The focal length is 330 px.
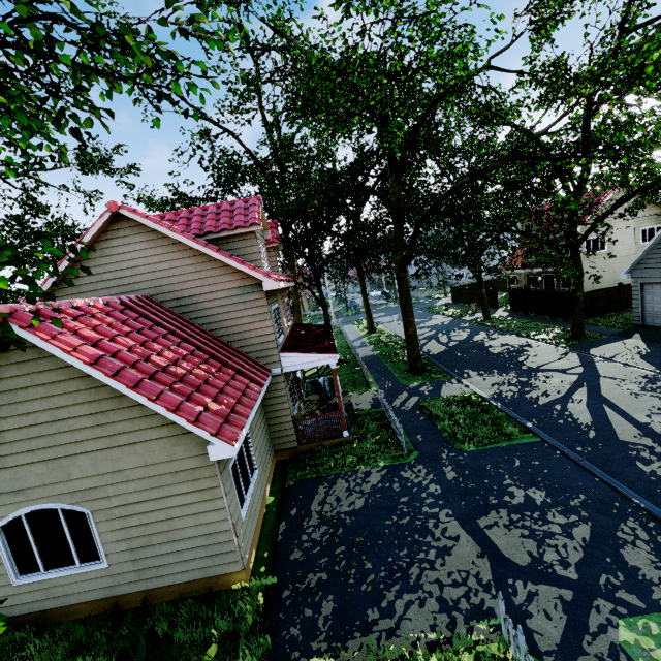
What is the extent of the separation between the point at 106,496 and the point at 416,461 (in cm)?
831

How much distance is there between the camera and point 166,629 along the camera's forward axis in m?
6.35

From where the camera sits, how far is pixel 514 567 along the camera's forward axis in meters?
6.52

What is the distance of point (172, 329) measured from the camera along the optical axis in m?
9.45

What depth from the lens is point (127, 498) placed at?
6.71 metres

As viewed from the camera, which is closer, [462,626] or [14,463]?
[462,626]

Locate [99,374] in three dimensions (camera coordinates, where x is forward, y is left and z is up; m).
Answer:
(6.04, 4.22, -0.80)

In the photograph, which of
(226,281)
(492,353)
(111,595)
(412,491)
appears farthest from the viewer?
(492,353)

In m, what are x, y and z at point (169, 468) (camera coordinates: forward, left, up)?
(6.66, 3.23, -2.78)

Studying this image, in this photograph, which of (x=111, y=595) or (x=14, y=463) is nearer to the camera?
(x=14, y=463)

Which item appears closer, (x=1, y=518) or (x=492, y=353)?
(x=1, y=518)

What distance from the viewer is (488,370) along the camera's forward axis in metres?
17.8

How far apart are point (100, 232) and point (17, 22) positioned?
9.50 m

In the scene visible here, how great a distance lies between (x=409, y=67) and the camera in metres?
12.6

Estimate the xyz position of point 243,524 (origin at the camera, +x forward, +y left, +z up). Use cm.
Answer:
(749, 198, -439)

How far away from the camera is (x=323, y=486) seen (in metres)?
9.97

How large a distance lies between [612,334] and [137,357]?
24.1 meters

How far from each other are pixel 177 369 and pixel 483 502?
818 cm

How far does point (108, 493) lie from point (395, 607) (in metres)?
5.98

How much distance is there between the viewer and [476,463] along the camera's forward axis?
996 cm

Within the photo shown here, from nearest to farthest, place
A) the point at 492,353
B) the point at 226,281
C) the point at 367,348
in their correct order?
1. the point at 226,281
2. the point at 492,353
3. the point at 367,348

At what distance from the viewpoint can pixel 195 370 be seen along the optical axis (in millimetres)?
8031

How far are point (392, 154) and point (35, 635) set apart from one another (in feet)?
67.6
